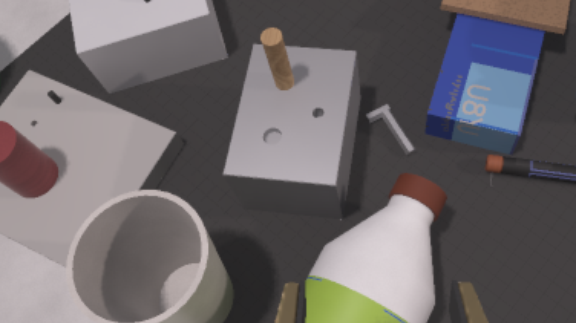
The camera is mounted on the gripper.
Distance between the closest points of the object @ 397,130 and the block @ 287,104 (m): 0.005
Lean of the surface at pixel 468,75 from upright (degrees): 90
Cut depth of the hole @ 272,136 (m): 0.005
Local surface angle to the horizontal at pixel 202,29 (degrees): 90
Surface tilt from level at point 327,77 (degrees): 0
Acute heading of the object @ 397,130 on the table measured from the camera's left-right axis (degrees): 64
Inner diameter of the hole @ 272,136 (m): 0.011
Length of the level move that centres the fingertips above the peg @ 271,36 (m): 0.160
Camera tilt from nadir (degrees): 27
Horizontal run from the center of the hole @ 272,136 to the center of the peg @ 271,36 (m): 0.036
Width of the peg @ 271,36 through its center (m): 0.011
